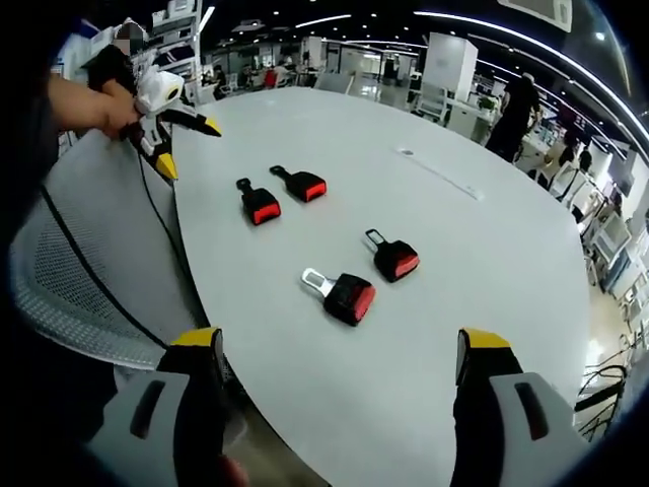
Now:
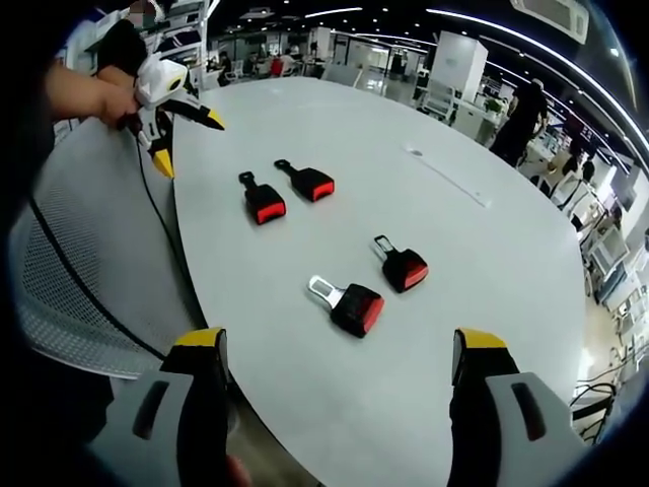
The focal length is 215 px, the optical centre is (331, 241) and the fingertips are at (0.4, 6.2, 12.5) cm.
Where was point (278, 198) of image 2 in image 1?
[273, 200]
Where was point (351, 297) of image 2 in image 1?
[342, 287]
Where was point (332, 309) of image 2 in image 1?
[324, 299]
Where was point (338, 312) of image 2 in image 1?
[330, 301]
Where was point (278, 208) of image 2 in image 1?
[273, 209]
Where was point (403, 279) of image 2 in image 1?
[394, 268]
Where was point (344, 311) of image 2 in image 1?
[335, 300]
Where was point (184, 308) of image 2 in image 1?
[185, 306]
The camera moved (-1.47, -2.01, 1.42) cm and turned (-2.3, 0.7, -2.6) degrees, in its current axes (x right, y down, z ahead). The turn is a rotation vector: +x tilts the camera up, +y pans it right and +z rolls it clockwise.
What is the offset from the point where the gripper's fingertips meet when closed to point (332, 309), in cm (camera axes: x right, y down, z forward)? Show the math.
Match in image 1: (324, 299)
Lens distortion: small
With the camera's turn undone = (324, 299) rotated by (2.3, -0.7, 2.6) degrees = (319, 289)
Parallax in y = 289 − 309 = -20 px
Pixels from centre = 289 − 241 = 48 px
Depth = (focal length × move down − pixels from centre × move ahead) ÷ parallax = (215 × (-2.01) − 48 × 1.42) ÷ (-20) = (-432.15 − 68.16) ÷ (-20) = -500.31 ÷ (-20) = 25.0 cm
Right of the camera ≈ 0.1 cm
Down from the camera ≈ 8.3 cm
Offset = (right, down, depth) − fingertips = (0.1, 8.3, 25.0) − (0.4, 6.2, 12.5) = (-0.3, 2.1, 12.5) cm
Would the fingertips close on that exact spot? no
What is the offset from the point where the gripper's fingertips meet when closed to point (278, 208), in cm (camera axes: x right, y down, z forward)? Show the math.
Match in image 1: (273, 209)
Lens distortion: small
With the camera's turn undone = (273, 209) rotated by (2.3, -0.7, 2.6) degrees = (271, 197)
Parallax in y = 197 − 208 = -11 px
Pixels from centre = 197 − 241 = -44 px
Depth = (focal length × move down − pixels from centre × move ahead) ÷ parallax = (215 × (-2.01) − (-44) × 1.42) ÷ (-11) = (-432.15 − (-62.48)) ÷ (-11) = -369.67 ÷ (-11) = 33.6 cm
Right of the camera ≈ -8.6 cm
Down from the camera ≈ -5.3 cm
Offset = (right, down, depth) − fingertips = (-8.6, -5.3, 33.6) − (0.4, 6.2, 12.5) = (-9.0, -11.5, 21.1) cm
Would the fingertips close on that exact spot? no
